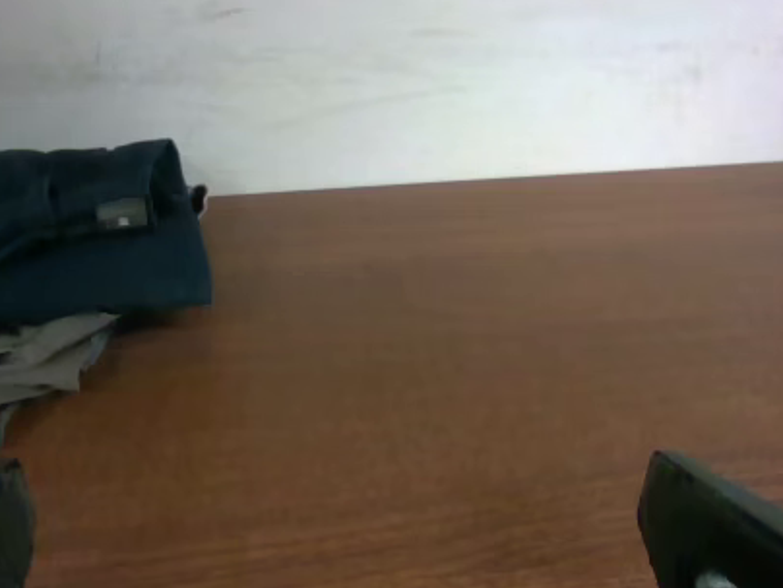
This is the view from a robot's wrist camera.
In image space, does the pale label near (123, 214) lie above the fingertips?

yes

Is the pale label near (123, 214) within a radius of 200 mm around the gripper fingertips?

no

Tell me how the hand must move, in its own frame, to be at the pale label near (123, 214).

left: 135 mm / down: 70 mm / forward: 291 mm

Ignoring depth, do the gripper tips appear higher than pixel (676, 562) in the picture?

yes

